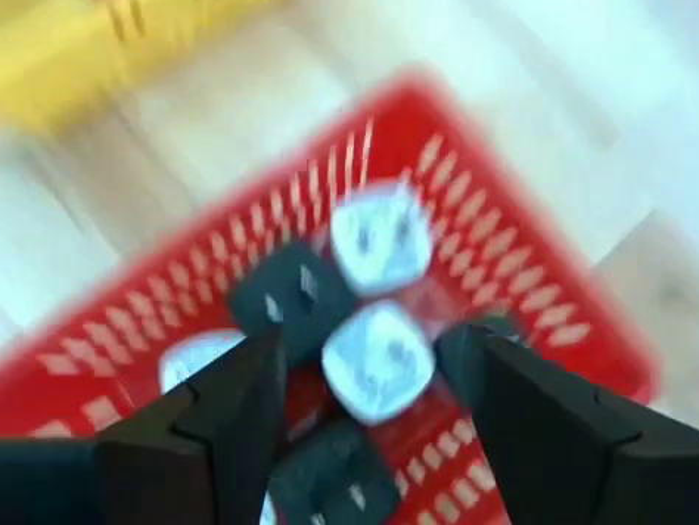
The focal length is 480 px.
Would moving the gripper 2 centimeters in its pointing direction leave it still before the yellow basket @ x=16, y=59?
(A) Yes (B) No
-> (A)
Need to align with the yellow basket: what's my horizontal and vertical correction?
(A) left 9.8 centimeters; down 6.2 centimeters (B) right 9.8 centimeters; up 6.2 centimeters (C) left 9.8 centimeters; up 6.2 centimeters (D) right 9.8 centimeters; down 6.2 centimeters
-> (C)
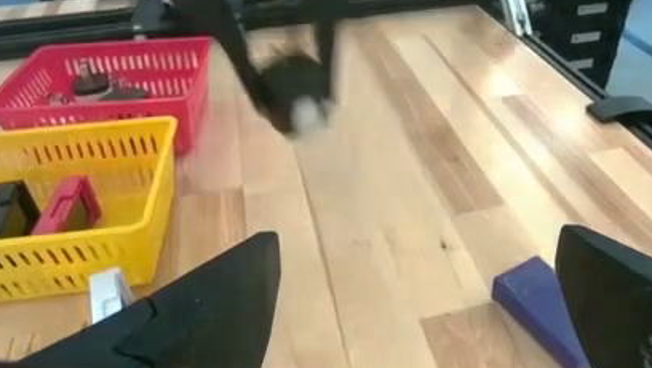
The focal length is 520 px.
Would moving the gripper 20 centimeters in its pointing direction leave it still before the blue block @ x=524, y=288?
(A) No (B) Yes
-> (A)
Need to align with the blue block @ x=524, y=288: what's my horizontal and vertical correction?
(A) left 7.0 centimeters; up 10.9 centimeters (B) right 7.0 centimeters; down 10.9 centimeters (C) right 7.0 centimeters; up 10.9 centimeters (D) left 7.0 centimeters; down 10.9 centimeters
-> (B)
